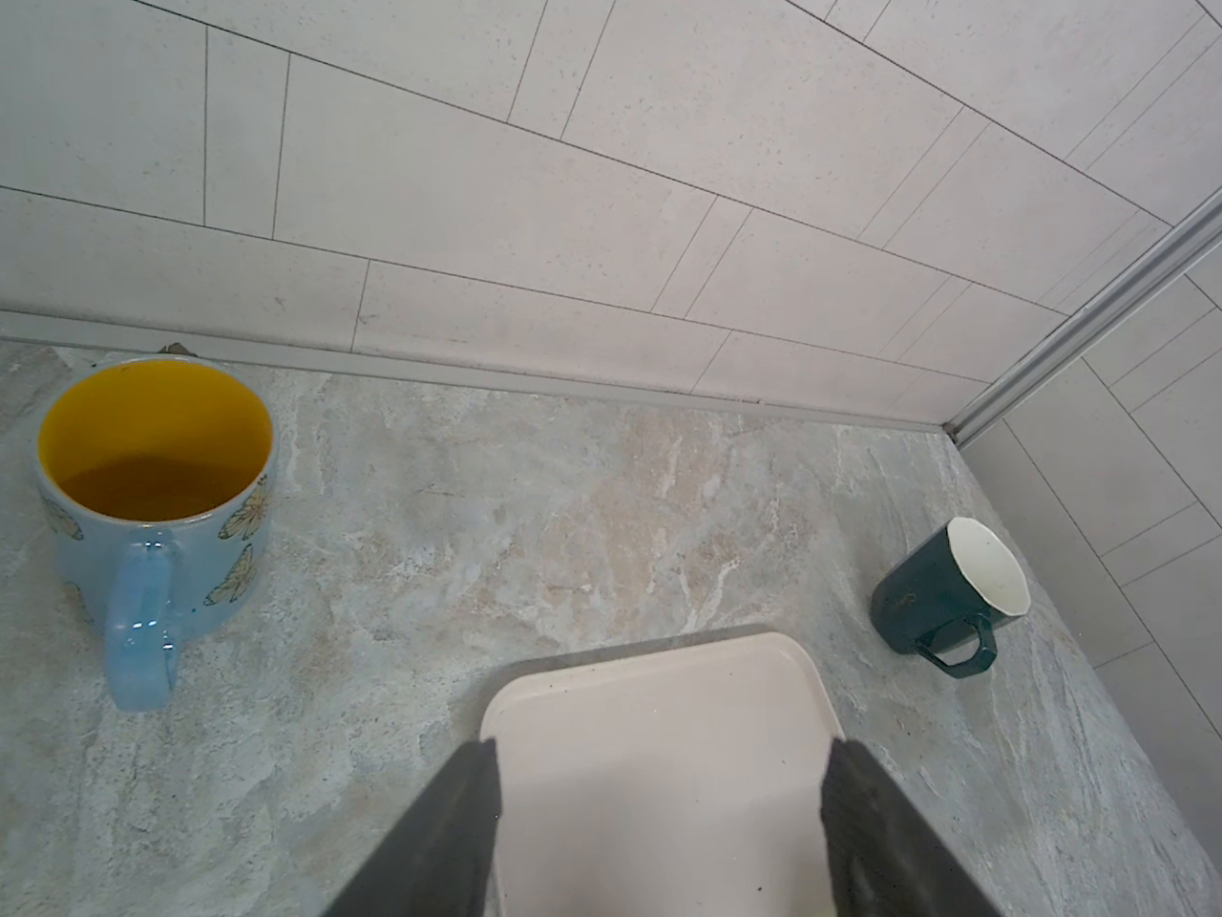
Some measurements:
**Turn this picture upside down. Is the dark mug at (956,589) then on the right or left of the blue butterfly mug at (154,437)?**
left

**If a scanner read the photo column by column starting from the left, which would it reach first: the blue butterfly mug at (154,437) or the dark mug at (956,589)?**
the blue butterfly mug

